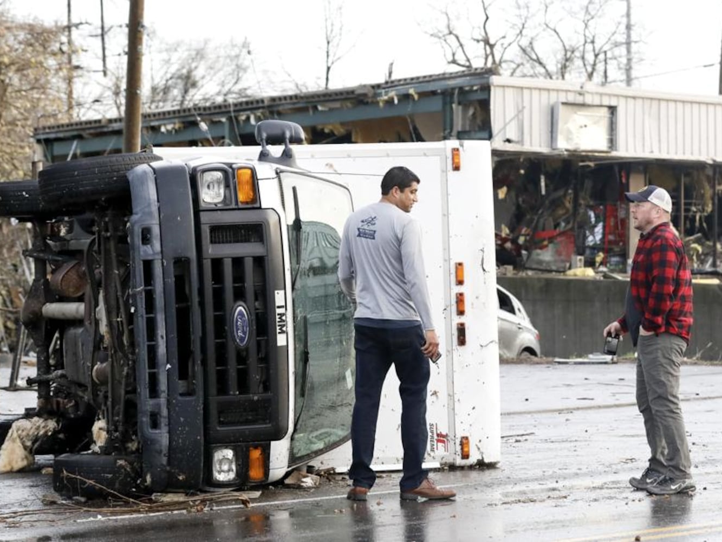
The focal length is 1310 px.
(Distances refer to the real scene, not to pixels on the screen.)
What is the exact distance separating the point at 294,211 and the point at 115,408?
158 cm

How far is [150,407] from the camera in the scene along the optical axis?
7.39 m

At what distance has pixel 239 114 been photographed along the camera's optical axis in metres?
30.8

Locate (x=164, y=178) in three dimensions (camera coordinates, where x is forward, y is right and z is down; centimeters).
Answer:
(744, -111, -53)

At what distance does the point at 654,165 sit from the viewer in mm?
32793

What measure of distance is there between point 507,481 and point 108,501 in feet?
8.67

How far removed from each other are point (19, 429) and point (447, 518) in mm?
3903

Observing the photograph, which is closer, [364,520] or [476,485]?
[364,520]

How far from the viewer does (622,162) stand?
31.9 metres

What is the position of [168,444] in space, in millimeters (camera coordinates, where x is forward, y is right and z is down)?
(7385, -1081, 975)

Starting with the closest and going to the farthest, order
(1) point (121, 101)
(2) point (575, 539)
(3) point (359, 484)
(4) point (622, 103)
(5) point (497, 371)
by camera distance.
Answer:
1. (2) point (575, 539)
2. (3) point (359, 484)
3. (5) point (497, 371)
4. (4) point (622, 103)
5. (1) point (121, 101)

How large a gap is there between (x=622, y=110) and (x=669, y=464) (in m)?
23.5

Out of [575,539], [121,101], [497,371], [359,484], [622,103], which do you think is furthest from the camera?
[121,101]

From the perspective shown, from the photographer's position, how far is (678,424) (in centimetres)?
817

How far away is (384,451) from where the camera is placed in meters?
8.93

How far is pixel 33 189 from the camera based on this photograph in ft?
31.0

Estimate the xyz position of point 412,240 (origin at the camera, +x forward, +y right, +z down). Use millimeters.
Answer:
(7708, 305, -176)

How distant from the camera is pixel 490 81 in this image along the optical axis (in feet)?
90.7

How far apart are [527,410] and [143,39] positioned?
22.9 ft

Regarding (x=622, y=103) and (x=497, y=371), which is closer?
(x=497, y=371)

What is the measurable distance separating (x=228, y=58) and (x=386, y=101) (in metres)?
30.2

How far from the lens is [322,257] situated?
27.1 ft
